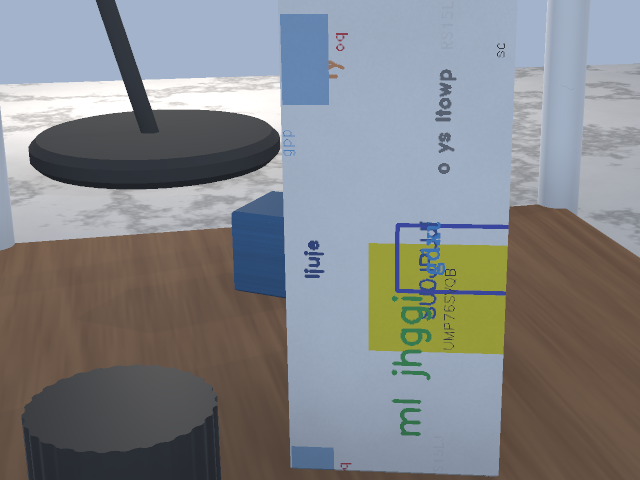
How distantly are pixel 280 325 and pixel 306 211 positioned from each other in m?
0.13

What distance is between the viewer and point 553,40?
0.53 m

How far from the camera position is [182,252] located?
0.50m

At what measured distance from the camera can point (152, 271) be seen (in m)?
0.47

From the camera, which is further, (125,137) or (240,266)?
(125,137)

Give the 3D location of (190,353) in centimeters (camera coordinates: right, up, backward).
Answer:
(-4.7, -4.1, -39.0)

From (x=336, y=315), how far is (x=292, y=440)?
0.04m

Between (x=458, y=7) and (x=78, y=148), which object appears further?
(x=78, y=148)

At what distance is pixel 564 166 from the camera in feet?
1.80

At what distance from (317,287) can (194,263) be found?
0.20 metres

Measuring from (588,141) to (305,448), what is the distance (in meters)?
0.49

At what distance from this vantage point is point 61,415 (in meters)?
0.29

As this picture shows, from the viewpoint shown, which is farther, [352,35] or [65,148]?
[65,148]

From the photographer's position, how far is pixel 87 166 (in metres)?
0.64

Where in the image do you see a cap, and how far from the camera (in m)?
(124, 426), 0.280 m

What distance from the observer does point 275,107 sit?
87.9 centimetres

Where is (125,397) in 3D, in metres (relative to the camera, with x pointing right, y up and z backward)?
(-0.053, -0.043, -0.296)

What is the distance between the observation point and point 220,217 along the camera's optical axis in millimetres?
588
